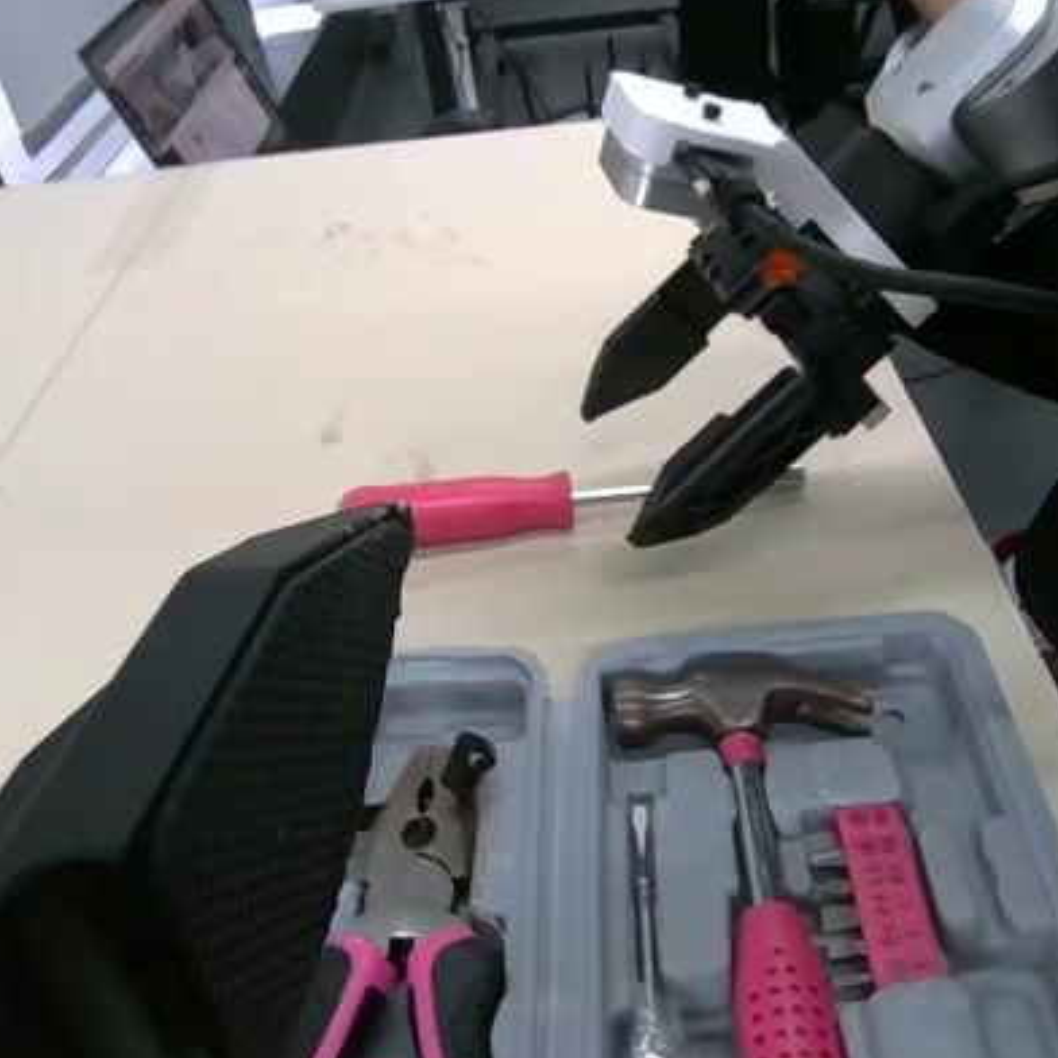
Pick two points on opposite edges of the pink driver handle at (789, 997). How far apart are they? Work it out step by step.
Physical span ~ 2.1 cm
Opposite edges: (736, 1004), (830, 993)
Span in pixels = sqrt((830 - 736)**2 + (1004 - 993)**2) = 95 px
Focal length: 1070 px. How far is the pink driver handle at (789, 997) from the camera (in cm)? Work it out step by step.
Distance from the camera = focal length * physical span / span in pixels = 1070 * 2.1 / 95 = 23.7 cm
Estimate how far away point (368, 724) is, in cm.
9.1
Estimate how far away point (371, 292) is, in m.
0.568
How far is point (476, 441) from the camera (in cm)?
44.8
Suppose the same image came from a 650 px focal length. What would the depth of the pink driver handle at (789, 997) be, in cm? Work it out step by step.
Distance from the camera = focal length * physical span / span in pixels = 650 * 2.1 / 95 = 14.4 cm
